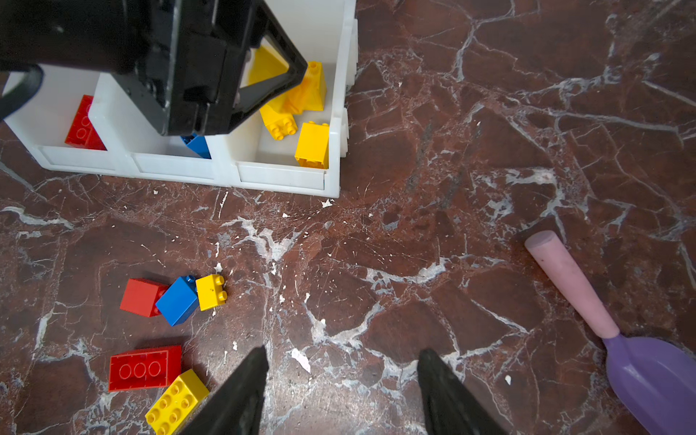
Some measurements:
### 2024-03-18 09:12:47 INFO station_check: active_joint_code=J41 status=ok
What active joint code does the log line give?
The active joint code is J41.

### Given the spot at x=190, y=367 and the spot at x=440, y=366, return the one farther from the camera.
the spot at x=190, y=367

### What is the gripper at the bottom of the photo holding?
Nothing

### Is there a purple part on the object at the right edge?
Yes, there is

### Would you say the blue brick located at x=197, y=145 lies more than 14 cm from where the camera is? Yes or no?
yes

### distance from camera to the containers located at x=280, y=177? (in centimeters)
25.3 cm

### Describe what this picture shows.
Toy bricks in red, blue and yellow lie on a brown marbled surface near a white divided bin, with a pink-handled purple scoop to the right and black gripper parts at the top and bottom.

